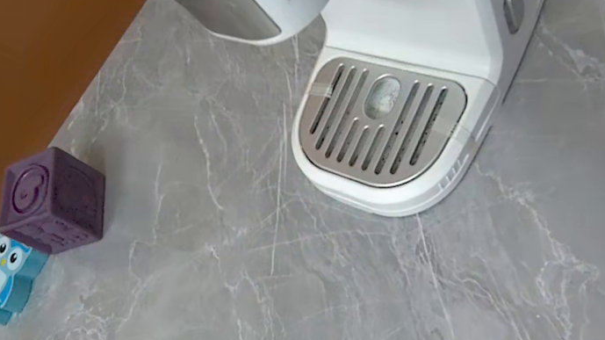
(1) With the owl block at (2, 285) as the fixed target, is the purple cube-shaped block at (54, 190) moved down or up in the image?
Solution: Down.
(2) With fingers that open to 100 millimetres, is the purple cube-shaped block at (54, 190) narrow enough for the gripper to close around it?
Solution: Yes.
(3) Tell me which way the owl block at (2, 285) should move sideways to be centred in the frame.
Solution: Right.
(4) Holding the camera still, in which sideways direction must the purple cube-shaped block at (54, 190) be moved to be centred in the image?
Solution: Right.
